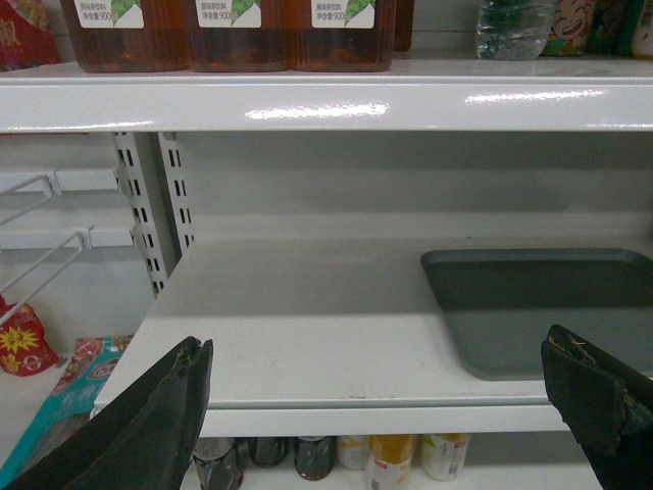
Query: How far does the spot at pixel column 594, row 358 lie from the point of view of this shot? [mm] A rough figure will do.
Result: 84
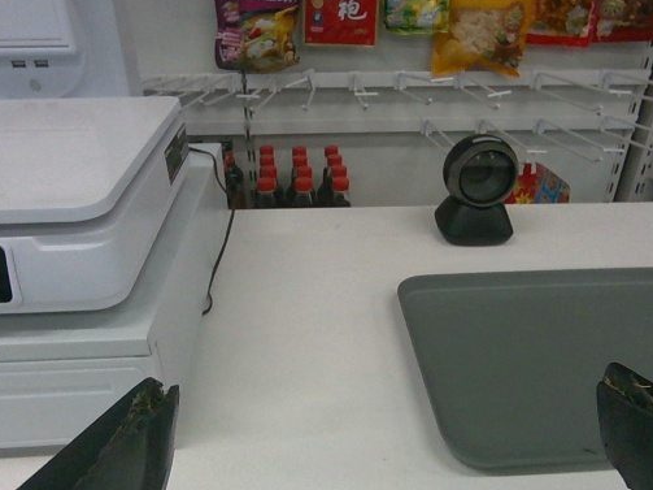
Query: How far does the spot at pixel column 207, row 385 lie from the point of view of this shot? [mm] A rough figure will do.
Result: 446
